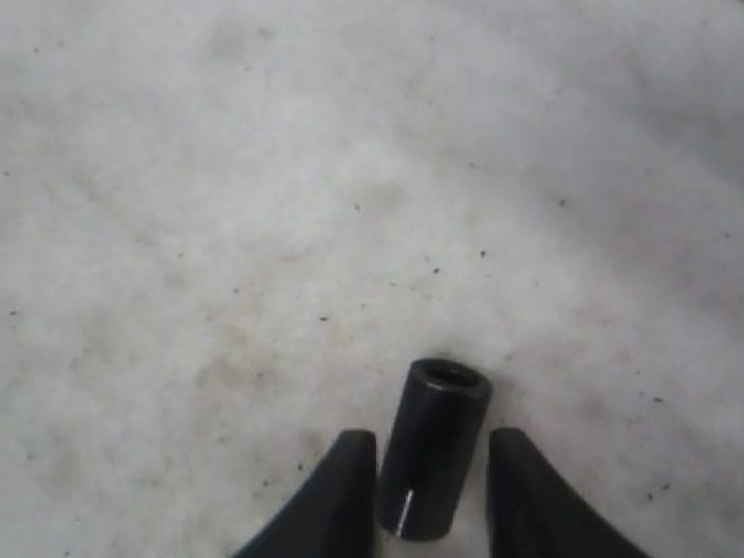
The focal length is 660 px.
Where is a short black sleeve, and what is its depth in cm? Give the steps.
Position in the image: (436, 445)
Edge pixels: (402, 538), (456, 363)
Size in pixels = √((456 - 402)² + (538 - 363)²) = 183 px
Actual size ≈ 3.7 cm
Depth = focal length · actual size / size in pixels = 660 · 3.7 / 183 = 13.3 cm
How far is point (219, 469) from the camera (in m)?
0.150
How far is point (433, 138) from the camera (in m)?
0.135
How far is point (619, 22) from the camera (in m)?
0.130
